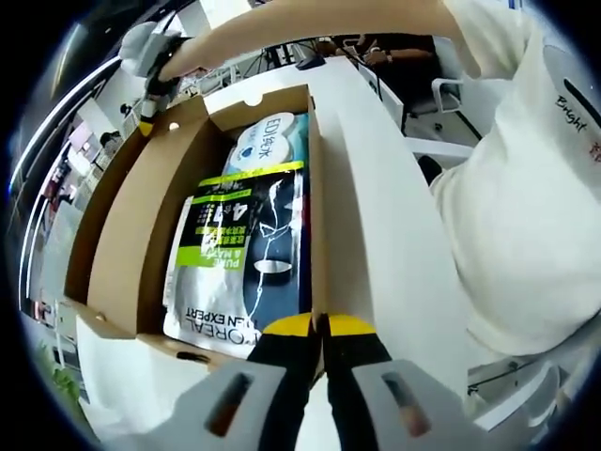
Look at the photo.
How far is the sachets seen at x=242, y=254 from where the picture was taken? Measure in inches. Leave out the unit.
5.5

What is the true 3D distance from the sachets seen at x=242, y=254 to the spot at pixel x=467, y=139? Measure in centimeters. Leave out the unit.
182.3

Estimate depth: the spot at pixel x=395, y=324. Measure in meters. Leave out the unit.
0.150

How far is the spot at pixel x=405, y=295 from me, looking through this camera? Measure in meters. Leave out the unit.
0.160

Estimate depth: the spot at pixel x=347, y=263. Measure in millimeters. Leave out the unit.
186

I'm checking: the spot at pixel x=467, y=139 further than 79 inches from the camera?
no

